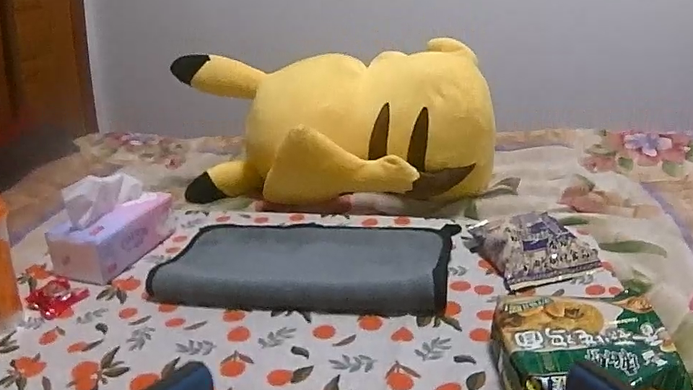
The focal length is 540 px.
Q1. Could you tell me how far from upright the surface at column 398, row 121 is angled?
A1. 21 degrees

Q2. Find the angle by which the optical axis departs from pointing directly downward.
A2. 71 degrees

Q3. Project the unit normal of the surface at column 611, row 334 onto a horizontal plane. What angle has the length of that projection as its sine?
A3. 6 degrees

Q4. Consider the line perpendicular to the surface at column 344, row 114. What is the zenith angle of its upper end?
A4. 59 degrees

